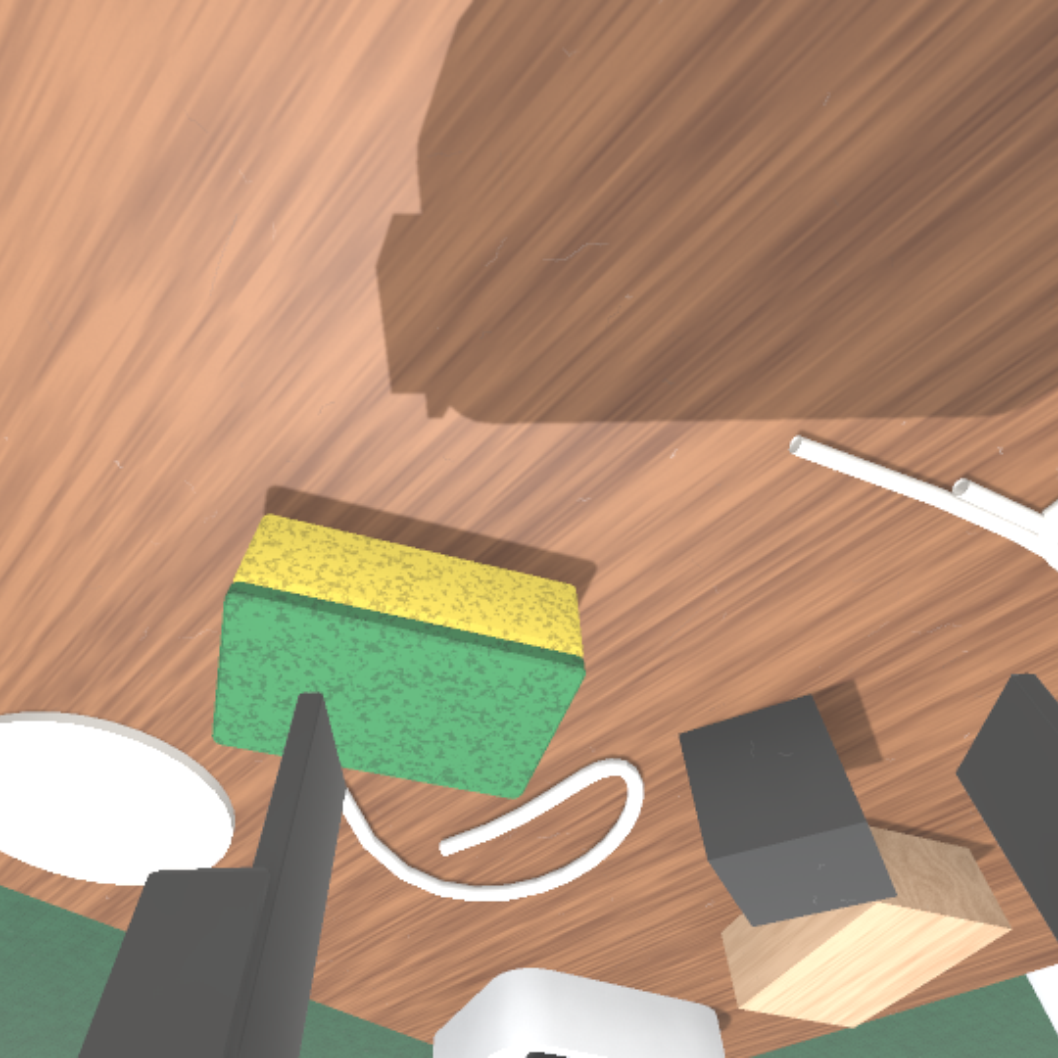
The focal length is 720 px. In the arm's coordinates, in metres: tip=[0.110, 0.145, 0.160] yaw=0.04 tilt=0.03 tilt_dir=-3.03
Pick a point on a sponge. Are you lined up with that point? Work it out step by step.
Sponge: pixel (396, 657)
Spot straight below the gripper: (598, 452)
Offset right in the picture ≈ -0.049 m
Offset up in the picture ≈ -0.036 m
Picture right, in the arm's axes = (cos(yaw), sin(yaw)) = (cos(0.04), sin(0.04)) = (0.999, 0.040)
Picture up, in the arm's axes = (-sin(yaw), cos(yaw)) = (-0.040, 0.999)
Move = offset right × picture right + offset up × picture up = -0.049 × (0.999, 0.040) + (-0.036) × (-0.040, 0.999) = (-0.048, -0.038) m
Goal = tip + move = (0.110, 0.145) + (-0.048, -0.038) = (0.062, 0.107) m
Distance to move = √((-0.048)² + (-0.038)²) = 0.061 m
Lined up (within 0.02 m)? 0.061 ≥ 0.02, so no
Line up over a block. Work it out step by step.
Block: pixel (782, 816)
Spot straight below the gripper: (598, 452)
Offset right in the picture ≈ 0.054 m
Offset up in the picture ≈ -0.098 m
Picture right, in the arm's axes = (cos(yaw), sin(yaw)) = (cos(0.04), sin(0.04)) = (0.999, 0.040)
Picture up, in the arm's axes = (-sin(yaw), cos(yaw)) = (-0.040, 0.999)
Move = offset right × picture right + offset up × picture up = 0.054 × (0.999, 0.040) + (-0.098) × (-0.040, 0.999) = (0.058, -0.096) m
Goal = tip + move = (0.110, 0.145) + (0.058, -0.096) = (0.168, 0.049) m
Distance to move = √(0.058² + (-0.096)²) = 0.112 m
Lined up before the move (within 0.02 m)? 0.112 ≥ 0.02, so no
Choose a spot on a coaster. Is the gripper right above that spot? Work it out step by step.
Coaster: pixel (85, 796)
Spot straight below the gripper: (598, 452)
Offset right in the picture ≈ -0.179 m
Offset up in the picture ≈ -0.138 m
Picture right, in the arm's axes = (cos(yaw), sin(yaw)) = (cos(0.04), sin(0.04)) = (0.999, 0.040)
Picture up, in the arm's axes = (-sin(yaw), cos(yaw)) = (-0.040, 0.999)
Move = offset right × picture right + offset up × picture up = -0.179 × (0.999, 0.040) + (-0.138) × (-0.040, 0.999) = (-0.173, -0.145) m
Goal = tip + move = (0.110, 0.145) + (-0.173, -0.145) = (-0.063, 0.000) m
Distance to move = √((-0.173)² + (-0.145)²) = 0.226 m
Lined up (within 0.02 m)? 0.226 ≥ 0.02, so no
